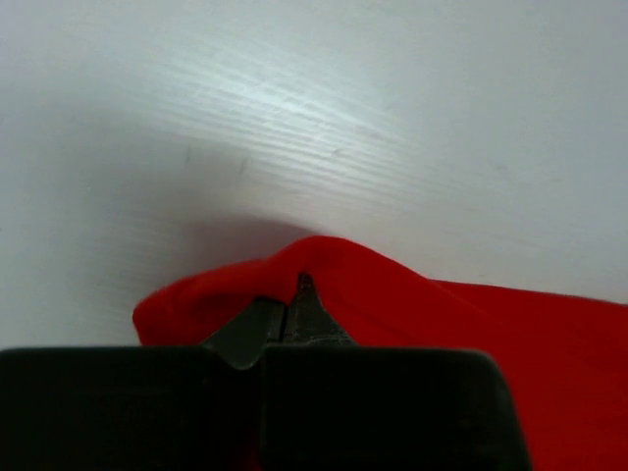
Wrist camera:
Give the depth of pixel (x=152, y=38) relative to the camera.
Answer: 164 millimeters
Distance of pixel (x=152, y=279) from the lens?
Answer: 186 millimeters
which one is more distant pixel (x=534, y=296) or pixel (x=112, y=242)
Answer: Pixel (x=534, y=296)
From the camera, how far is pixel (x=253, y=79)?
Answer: 175 millimeters
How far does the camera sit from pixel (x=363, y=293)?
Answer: 196 millimeters
